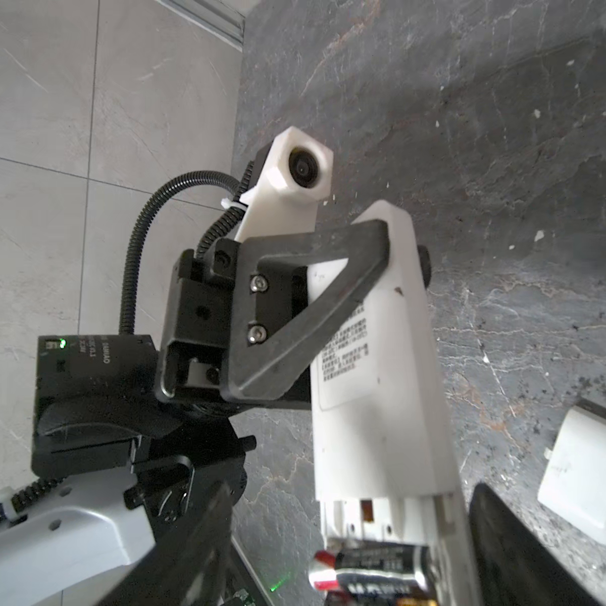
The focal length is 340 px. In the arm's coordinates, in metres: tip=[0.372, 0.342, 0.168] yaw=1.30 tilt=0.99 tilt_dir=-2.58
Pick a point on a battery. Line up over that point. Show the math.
Battery: pixel (389, 571)
Where the gripper would land: (364, 491)
Gap right in the picture ~ 0.010 m
Gap up in the picture ~ -0.015 m
Picture right, in the arm's axes = (cos(yaw), sin(yaw)) = (cos(1.30), sin(1.30)) = (0.267, 0.964)
Picture up, in the arm's axes = (-sin(yaw), cos(yaw)) = (-0.964, 0.267)
Move = gap right * picture right + gap up * picture up = 0.010 * (0.267, 0.964) + (-0.015) * (-0.964, 0.267) = (0.017, 0.006) m
New position = tip + move = (0.372, 0.342) + (0.017, 0.006) = (0.389, 0.348) m
Length of the move = sqrt(0.017**2 + 0.006**2) = 0.018 m
Lined up to begin with (within 0.02 m)? 0.018 < 0.02, so yes
